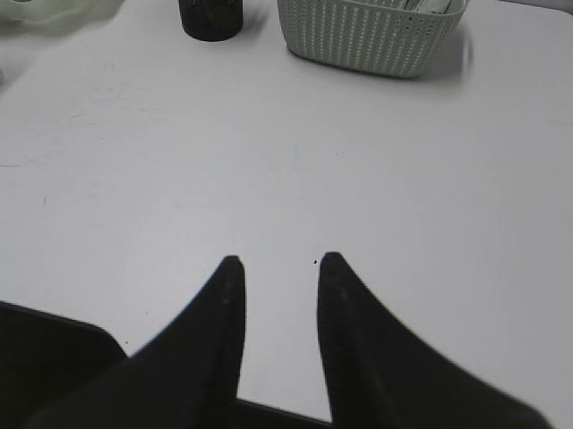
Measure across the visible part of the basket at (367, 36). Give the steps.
Actual size ≈ 16.9 cm
Edges: (285, 38), (445, 38)
Size in the image = 445 - 285 = 160 px
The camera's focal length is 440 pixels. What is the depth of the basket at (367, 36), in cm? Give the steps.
Depth = focal length * actual size / size in the image = 440 * 16.9 / 160 = 46.5 cm
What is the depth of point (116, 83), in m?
0.47
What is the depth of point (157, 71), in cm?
48.9
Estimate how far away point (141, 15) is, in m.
0.55
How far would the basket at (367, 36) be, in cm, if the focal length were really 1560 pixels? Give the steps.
Depth = focal length * actual size / size in the image = 1560 * 16.9 / 160 = 164.8 cm
